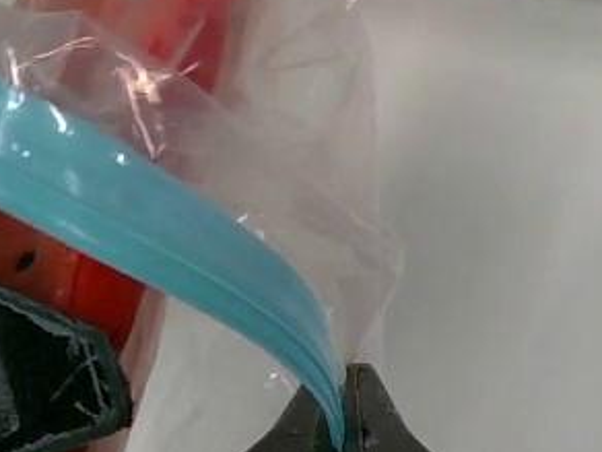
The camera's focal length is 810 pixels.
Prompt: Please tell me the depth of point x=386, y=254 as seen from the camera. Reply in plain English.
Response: The distance from the camera to point x=386, y=254 is 29.5 cm.

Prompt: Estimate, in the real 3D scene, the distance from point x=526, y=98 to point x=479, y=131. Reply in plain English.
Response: The distance separating point x=526, y=98 and point x=479, y=131 is roughly 2.3 cm.

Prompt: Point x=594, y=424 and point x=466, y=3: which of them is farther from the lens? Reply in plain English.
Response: Between point x=594, y=424 and point x=466, y=3, the object deeper in the scene is point x=466, y=3.

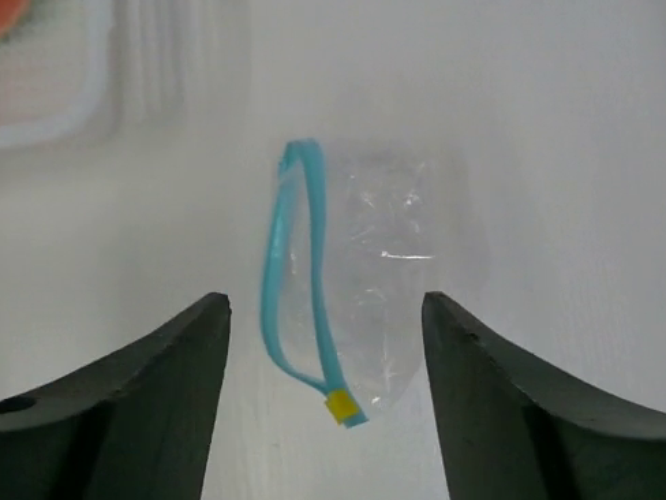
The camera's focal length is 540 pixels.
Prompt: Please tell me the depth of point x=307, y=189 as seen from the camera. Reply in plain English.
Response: The distance from the camera to point x=307, y=189 is 38.0 cm.

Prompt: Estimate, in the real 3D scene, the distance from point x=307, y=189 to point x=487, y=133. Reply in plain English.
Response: The distance separating point x=307, y=189 and point x=487, y=133 is roughly 13.7 cm.

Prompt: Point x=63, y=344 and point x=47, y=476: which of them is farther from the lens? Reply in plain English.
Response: Between point x=63, y=344 and point x=47, y=476, the object deeper in the scene is point x=63, y=344.

